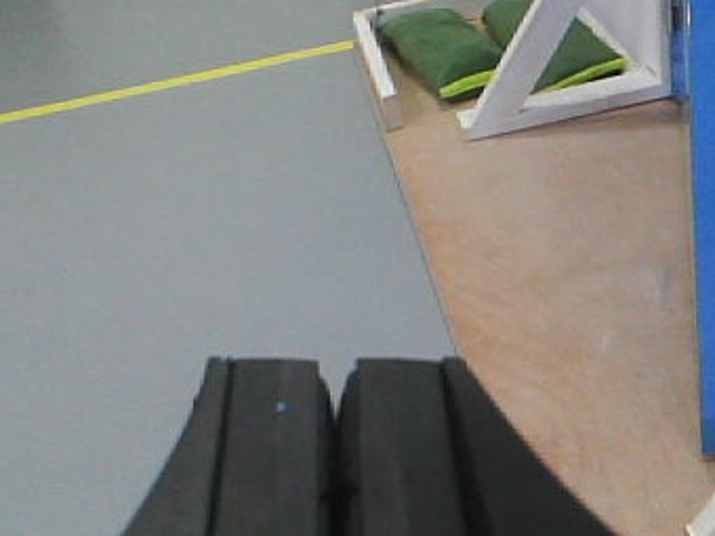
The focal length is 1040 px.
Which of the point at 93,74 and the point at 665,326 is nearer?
the point at 665,326

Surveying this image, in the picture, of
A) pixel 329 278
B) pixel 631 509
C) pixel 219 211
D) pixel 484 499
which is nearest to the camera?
pixel 484 499

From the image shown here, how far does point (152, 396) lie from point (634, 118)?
41.01 inches

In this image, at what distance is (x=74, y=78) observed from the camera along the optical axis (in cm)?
276.7

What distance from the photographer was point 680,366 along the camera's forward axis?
1.417 meters

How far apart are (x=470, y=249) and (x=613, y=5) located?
78.3cm

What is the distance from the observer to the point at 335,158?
6.925 ft

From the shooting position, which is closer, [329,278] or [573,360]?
[573,360]

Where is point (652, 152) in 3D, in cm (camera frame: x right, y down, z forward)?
(53.0, -20.9, 187.5)

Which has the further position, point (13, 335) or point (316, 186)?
point (316, 186)

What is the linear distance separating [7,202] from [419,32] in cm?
98.4

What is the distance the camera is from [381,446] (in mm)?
100

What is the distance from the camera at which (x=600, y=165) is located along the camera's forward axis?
1.868 meters

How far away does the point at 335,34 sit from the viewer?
2.676m

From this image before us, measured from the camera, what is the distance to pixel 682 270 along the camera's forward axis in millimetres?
1582

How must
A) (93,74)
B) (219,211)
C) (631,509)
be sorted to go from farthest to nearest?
1. (93,74)
2. (219,211)
3. (631,509)

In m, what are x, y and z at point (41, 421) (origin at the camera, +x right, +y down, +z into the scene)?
(-0.474, 0.228, 1.589)

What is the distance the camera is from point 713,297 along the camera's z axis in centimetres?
111.7

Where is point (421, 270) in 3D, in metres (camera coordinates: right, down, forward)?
(0.106, 0.003, 1.731)

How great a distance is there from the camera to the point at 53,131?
2.498 m

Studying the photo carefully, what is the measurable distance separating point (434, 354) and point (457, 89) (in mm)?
790

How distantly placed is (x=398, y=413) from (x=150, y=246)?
189.2cm

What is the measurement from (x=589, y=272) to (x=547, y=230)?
0.464 ft
